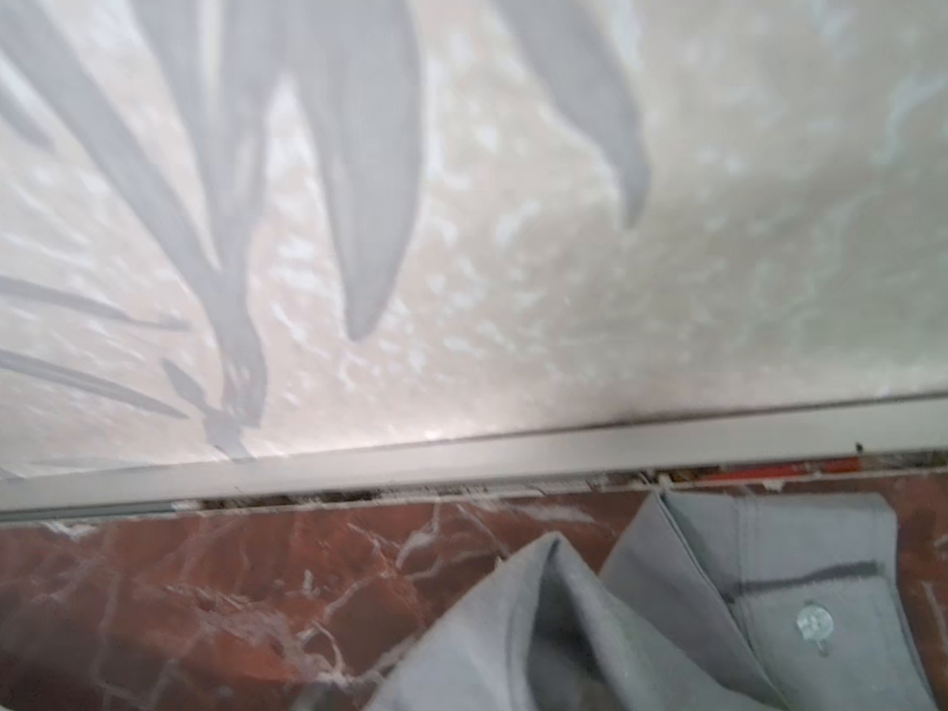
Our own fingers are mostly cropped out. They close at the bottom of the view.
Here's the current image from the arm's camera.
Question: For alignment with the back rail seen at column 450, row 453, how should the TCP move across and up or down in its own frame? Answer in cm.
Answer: The gripper should go 0.4 cm right and 7.1 cm down.

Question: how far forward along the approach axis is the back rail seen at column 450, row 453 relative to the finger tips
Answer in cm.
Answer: It's 18.8 cm.

